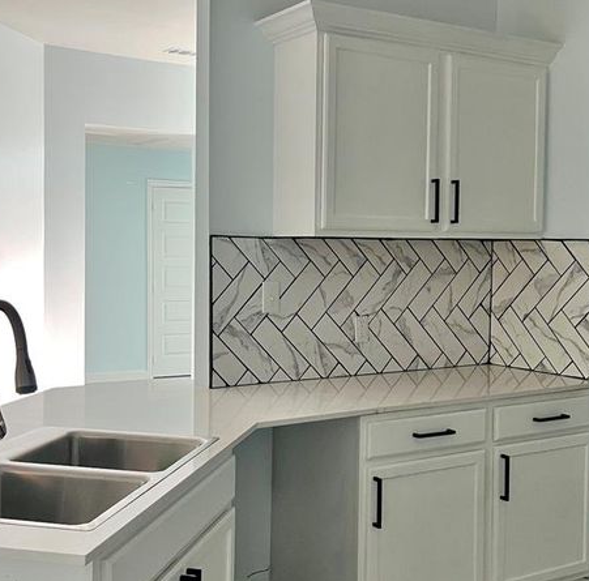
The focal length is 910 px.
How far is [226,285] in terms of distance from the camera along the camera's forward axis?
3289 mm

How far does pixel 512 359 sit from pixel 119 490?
2.34 metres

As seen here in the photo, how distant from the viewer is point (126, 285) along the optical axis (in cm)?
887

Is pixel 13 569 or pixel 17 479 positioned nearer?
pixel 13 569

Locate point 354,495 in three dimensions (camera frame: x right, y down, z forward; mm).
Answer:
(194, 663, 2934)

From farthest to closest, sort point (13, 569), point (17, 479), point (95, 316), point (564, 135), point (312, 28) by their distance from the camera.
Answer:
1. point (95, 316)
2. point (564, 135)
3. point (312, 28)
4. point (17, 479)
5. point (13, 569)

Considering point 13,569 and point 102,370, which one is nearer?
point 13,569

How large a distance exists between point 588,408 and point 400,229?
1.02 m

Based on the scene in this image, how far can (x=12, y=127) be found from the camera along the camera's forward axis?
6313 mm

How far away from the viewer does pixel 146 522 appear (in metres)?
1.79

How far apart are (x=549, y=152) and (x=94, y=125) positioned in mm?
4160

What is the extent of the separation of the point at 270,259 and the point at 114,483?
1520mm

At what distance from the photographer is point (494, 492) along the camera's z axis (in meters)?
3.23

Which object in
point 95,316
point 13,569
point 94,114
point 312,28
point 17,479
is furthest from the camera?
point 95,316

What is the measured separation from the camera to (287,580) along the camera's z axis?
3.31 m

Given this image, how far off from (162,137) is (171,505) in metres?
6.01

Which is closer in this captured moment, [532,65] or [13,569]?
[13,569]

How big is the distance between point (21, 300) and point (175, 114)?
1918mm

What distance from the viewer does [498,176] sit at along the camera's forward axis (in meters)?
3.53

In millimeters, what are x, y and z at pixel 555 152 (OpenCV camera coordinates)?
(1047, -554, 3682)

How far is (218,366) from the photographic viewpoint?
3288mm

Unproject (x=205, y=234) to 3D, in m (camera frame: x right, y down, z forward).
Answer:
(-0.31, -0.20, 3.24)

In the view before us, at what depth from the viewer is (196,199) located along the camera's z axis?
325cm
